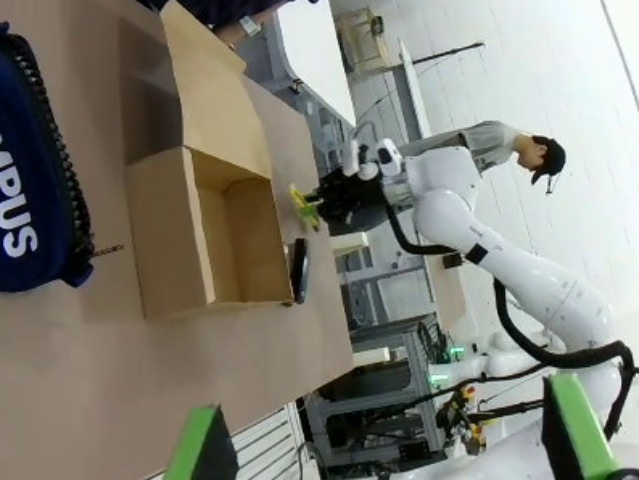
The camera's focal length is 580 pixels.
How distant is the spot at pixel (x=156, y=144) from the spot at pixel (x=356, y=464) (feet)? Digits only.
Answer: 7.8
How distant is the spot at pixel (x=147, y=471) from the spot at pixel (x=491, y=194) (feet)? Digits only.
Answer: 12.8
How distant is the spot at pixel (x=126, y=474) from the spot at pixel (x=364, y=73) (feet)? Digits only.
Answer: 11.9
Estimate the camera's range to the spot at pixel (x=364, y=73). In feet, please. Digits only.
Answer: 12.6
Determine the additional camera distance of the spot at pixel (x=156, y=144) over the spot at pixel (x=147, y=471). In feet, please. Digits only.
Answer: 0.6
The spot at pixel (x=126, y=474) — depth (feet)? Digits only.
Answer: 1.8
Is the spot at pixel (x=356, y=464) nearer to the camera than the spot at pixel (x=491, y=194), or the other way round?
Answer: spot at pixel (x=356, y=464)
